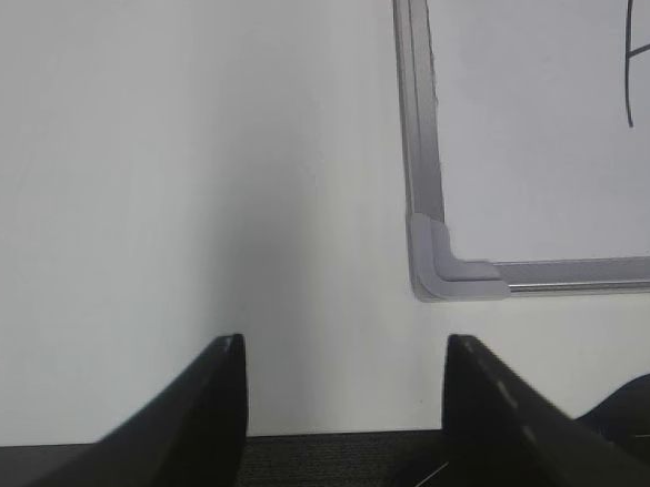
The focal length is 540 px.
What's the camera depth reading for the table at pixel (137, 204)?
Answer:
Approx. 320 mm.
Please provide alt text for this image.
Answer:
A gripper above a pale surface beside the corner of a grey-framed white board.
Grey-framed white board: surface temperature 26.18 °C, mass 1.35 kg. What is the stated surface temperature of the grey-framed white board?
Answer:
26.18 °C
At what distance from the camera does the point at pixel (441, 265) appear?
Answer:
Approx. 294 mm.
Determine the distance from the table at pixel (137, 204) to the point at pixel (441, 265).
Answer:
Approx. 178 mm.
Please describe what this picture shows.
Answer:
Two dark gripper fingers are positioned over a pale, smooth surface, on which a white board with a grey frame and a rounded corner piece is partly visible at the upper right.
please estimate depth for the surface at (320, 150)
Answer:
Approx. 319 mm.
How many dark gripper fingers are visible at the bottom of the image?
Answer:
Two gripper fingers.
